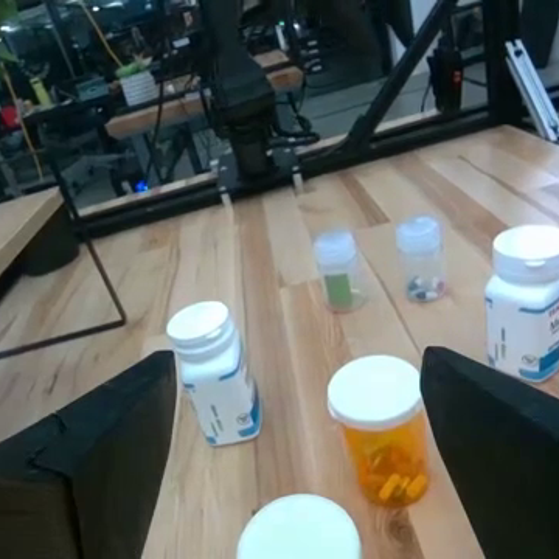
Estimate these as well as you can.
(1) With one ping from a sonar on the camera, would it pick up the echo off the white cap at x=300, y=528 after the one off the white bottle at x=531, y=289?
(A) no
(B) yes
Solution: (A)
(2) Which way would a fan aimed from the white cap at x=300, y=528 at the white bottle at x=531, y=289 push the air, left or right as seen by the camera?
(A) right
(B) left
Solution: (A)
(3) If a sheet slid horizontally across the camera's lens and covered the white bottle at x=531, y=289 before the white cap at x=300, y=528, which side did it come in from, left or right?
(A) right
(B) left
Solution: (A)
